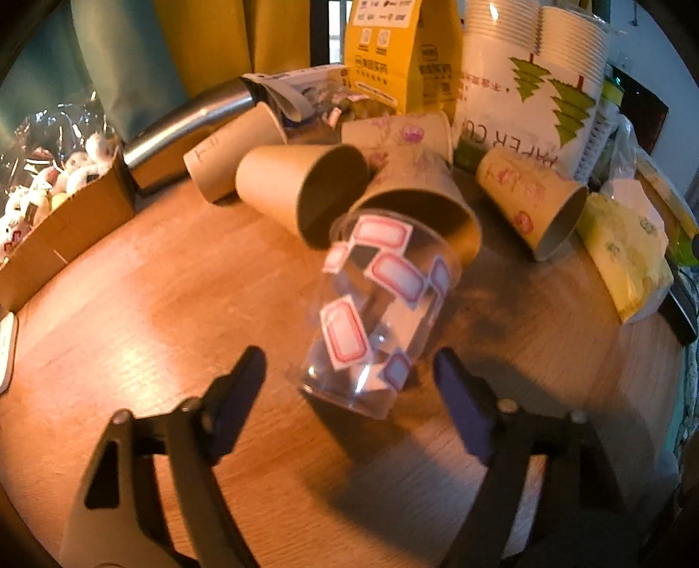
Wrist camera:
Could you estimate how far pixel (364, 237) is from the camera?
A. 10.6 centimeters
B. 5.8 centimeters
A
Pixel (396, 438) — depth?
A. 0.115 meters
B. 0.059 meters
A
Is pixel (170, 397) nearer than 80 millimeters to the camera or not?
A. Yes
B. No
B
